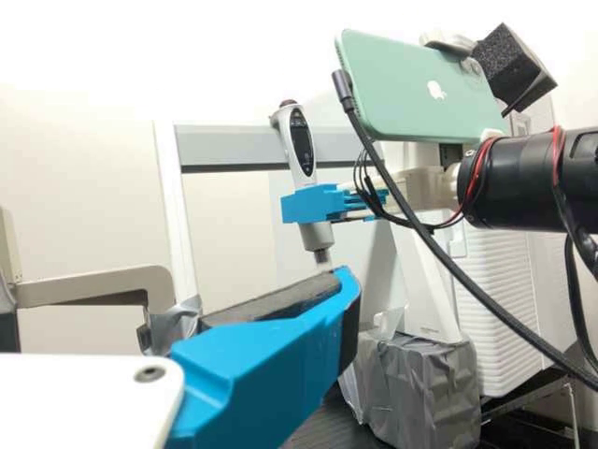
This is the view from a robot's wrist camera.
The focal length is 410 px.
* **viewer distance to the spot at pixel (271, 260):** 37.0 in
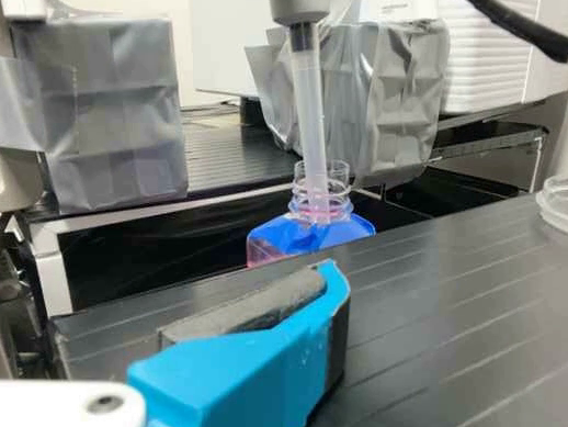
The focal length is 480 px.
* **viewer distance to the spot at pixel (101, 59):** 11.5 in
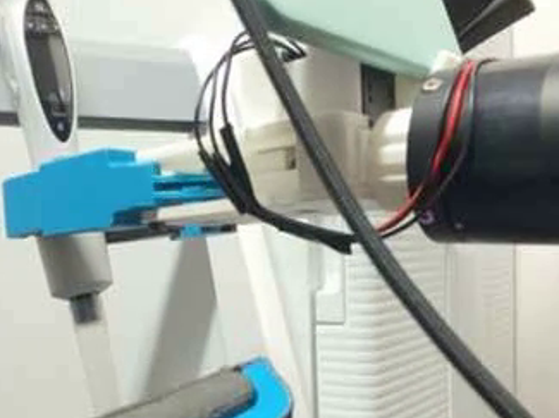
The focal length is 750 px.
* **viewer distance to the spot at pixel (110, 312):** 23.4 in
